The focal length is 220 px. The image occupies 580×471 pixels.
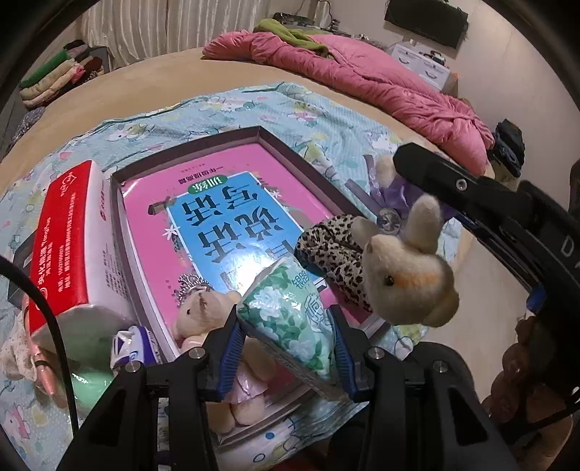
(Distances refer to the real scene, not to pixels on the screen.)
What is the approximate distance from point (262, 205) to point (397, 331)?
0.657ft

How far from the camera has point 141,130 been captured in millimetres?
315

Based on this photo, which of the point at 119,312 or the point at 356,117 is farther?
the point at 356,117

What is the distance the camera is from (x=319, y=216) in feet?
0.83

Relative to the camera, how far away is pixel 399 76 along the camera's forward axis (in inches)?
20.95

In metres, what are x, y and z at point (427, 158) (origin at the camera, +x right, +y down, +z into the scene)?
(0.064, -0.043, 0.080)

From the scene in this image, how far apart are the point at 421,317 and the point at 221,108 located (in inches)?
19.49

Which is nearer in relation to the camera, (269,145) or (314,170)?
(314,170)

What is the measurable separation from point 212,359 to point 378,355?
0.06 meters

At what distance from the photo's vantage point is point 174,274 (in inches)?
7.27

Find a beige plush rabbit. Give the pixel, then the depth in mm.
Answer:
[406,283], 84 mm

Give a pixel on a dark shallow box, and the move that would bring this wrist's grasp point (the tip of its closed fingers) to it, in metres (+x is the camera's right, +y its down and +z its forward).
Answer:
(120, 225), offset (-0.175, -0.064, 0.052)

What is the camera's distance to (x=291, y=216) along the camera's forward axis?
245mm

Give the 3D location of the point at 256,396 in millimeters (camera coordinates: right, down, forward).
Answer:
(-21, 97, 128)

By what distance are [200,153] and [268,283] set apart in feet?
0.82

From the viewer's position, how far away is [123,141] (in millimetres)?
299

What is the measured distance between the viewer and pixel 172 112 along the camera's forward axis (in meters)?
0.36

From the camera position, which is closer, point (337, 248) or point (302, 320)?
point (302, 320)

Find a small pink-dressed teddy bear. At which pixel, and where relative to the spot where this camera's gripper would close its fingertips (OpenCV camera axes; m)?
(203, 315), offset (-0.055, 0.006, 0.003)

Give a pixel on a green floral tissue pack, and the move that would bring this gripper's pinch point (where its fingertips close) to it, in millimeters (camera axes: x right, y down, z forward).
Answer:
(290, 319), offset (1, -5, -32)

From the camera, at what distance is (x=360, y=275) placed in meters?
0.18
